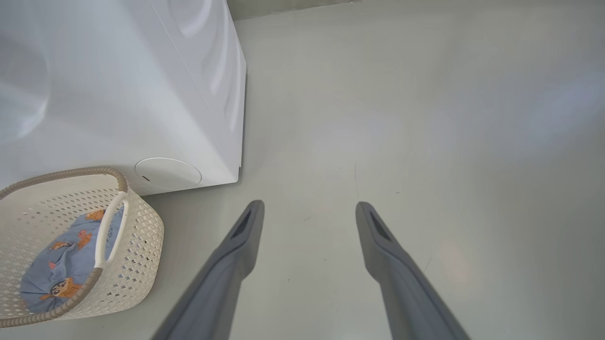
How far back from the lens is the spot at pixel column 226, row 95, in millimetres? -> 452
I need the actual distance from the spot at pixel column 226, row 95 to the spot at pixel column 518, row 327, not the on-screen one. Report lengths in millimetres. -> 589
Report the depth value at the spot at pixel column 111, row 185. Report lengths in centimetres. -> 39.2
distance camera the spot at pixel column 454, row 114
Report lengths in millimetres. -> 506
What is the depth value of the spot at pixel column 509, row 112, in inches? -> 19.3
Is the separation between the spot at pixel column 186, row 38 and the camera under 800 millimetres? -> Yes.
